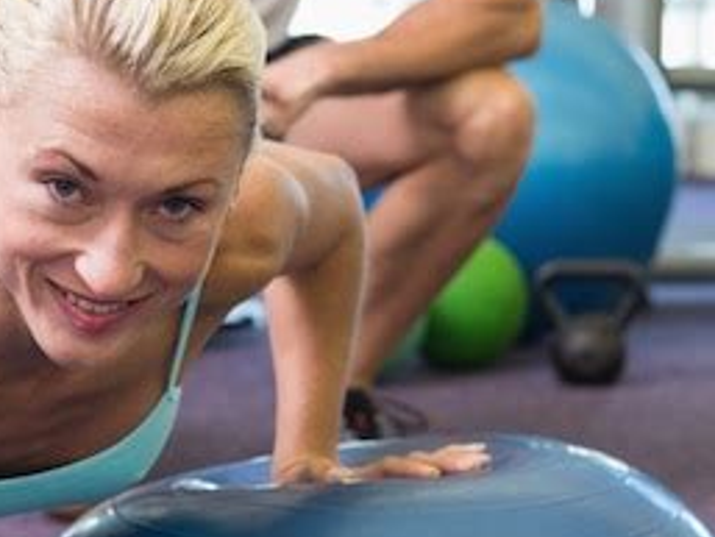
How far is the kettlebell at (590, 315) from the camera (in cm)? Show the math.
Endpoints: (591, 259), (590, 387)
True size ≈ 19.9 cm
Apparent size = √((591 - 590)² + (387 - 259)²) = 128 px
Focal length ≈ 2370 px
Depth = focal length · true size / apparent size = 2370 · 19.9 / 128 = 368.5 cm
